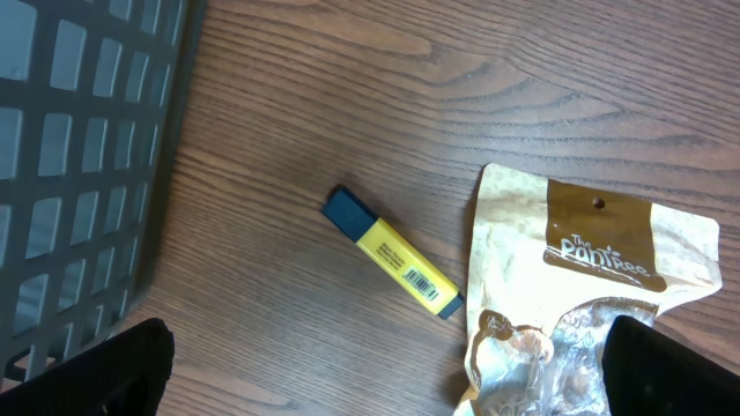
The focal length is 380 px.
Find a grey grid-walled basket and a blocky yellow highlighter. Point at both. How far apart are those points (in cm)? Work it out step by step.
Grey grid-walled basket: at (96, 53), depth ≈ 15.6 cm
Blocky yellow highlighter: at (353, 217), depth ≈ 25.1 cm
Gap across the image ≈ 12.6 cm
Depth gap = 25.1 − 15.6 = 9.5 cm
Distance = √(gap across the image² + depth gap²) = √(12.6² + 9.5²) = 15.8 cm
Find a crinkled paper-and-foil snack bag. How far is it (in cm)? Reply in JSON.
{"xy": [590, 255], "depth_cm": 22.4}
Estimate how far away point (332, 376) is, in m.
0.287
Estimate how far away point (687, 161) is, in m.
0.244
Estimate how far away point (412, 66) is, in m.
0.251
